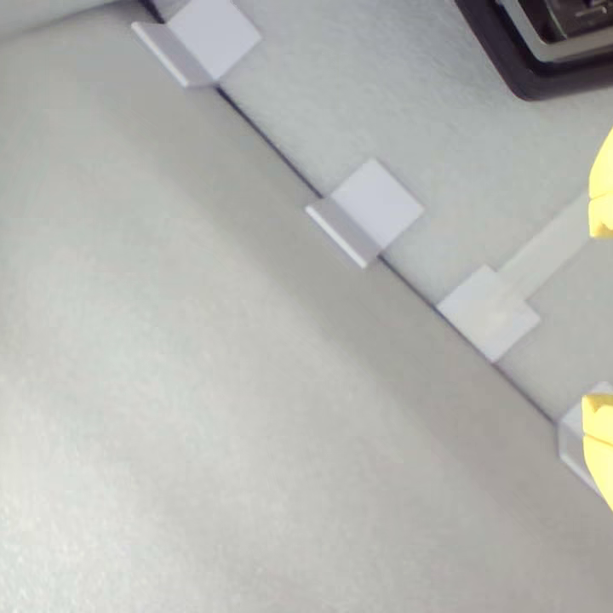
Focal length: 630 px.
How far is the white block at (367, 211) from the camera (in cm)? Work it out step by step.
Real size ≈ 7.6 cm
Edges: (341, 184), (393, 239)
Apparent size = √((393 − 341)² + (239 − 184)²) = 76 px
Distance from the camera = focal length × real size ÷ apparent size = 630 × 7.6 ÷ 76 = 63.0 cm
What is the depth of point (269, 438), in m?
0.44
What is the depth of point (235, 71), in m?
0.65
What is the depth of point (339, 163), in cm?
64.0
